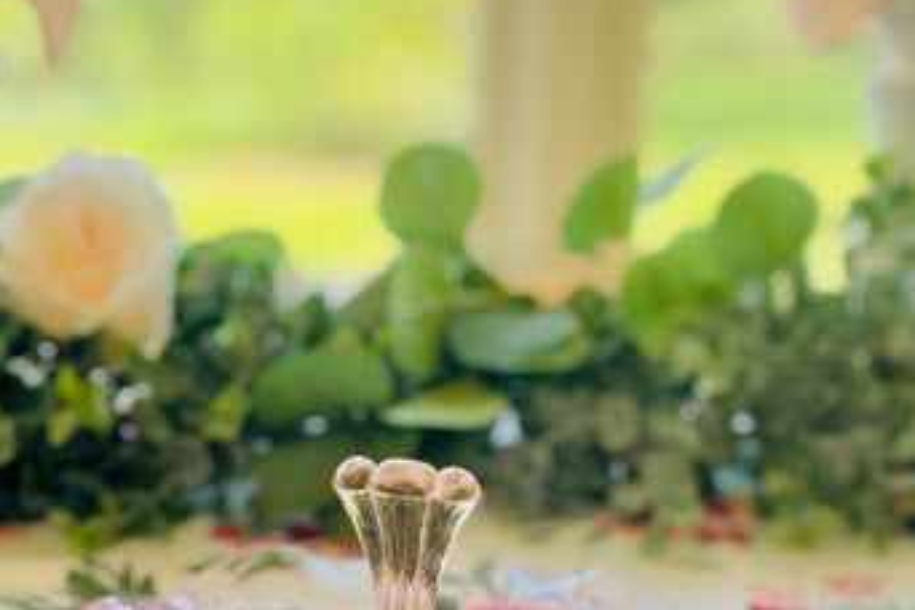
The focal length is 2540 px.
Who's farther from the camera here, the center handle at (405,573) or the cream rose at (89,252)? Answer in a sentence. Comparing how far the center handle at (405,573) and the cream rose at (89,252) are from the camera, the farther is the cream rose.
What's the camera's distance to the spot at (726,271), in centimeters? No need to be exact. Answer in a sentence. The depth at the spot at (726,271) is 124 cm.
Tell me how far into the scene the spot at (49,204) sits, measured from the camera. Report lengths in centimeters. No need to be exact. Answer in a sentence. From the viewpoint of this photo, the spot at (49,204) is 115 cm away.
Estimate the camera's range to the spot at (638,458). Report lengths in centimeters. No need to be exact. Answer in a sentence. Along the camera's viewing axis, the spot at (638,458) is 125 cm out.
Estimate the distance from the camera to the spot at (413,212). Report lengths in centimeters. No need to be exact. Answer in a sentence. In this image, the depth of the spot at (413,212) is roughly 123 cm.
